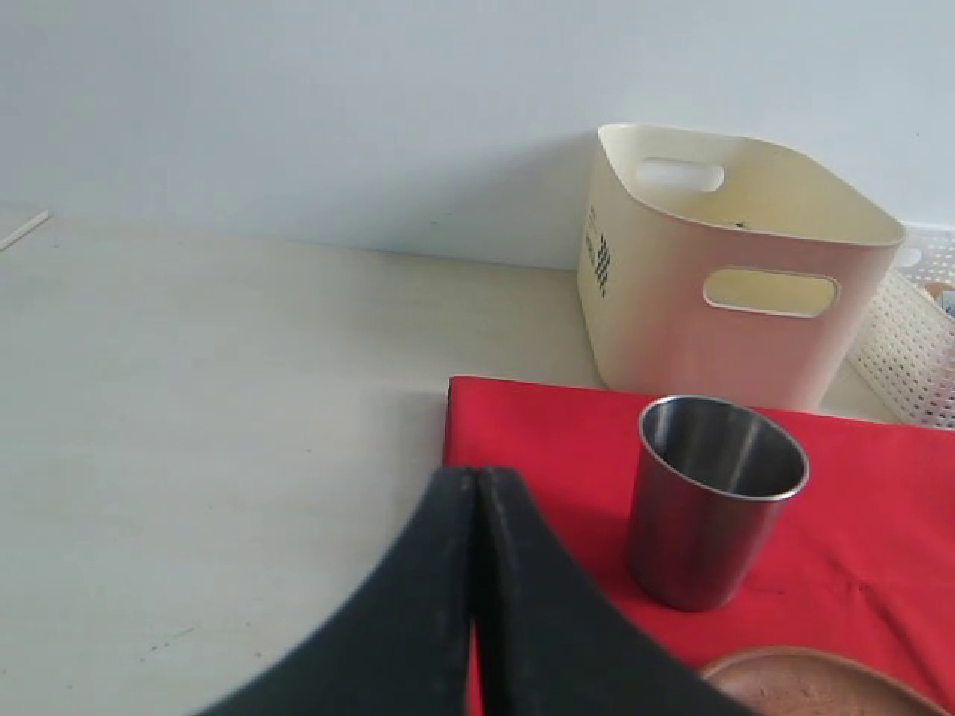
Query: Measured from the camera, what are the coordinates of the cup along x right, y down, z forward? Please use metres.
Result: (0.120, 0.070, 0.360)
